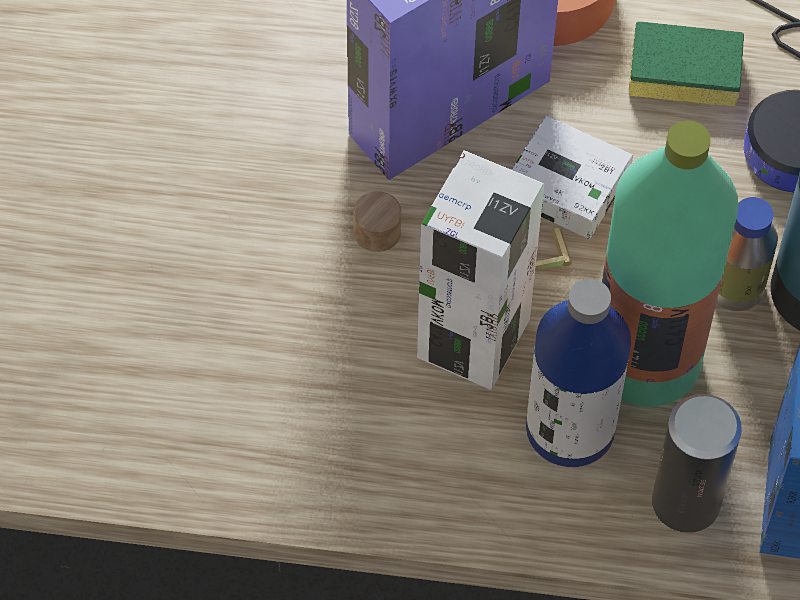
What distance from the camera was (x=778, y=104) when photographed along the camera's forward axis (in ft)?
6.724

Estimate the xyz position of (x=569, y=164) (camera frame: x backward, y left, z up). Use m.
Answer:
(-2.026, -0.139, 0.111)

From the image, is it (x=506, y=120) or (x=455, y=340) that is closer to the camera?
(x=455, y=340)

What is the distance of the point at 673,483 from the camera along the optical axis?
182.8cm

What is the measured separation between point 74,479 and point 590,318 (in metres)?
0.434

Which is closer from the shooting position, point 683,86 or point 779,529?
point 779,529

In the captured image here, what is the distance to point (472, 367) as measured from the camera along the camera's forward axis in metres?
1.934

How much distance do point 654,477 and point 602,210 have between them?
236 millimetres

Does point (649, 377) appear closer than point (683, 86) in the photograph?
Yes

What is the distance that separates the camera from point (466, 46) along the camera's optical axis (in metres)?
1.963

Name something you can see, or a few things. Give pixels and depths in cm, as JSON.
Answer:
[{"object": "sponge", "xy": [686, 64], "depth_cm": 207.7}]

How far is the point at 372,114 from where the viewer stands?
1.999 m

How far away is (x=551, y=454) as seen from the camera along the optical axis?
6.260ft

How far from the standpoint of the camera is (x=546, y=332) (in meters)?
1.802

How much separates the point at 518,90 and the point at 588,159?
9.5cm

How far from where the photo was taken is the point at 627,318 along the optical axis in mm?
1843

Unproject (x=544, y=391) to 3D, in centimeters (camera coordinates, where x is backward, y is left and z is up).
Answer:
(-183.7, -10.7, -6.8)

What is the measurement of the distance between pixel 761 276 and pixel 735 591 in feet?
0.836
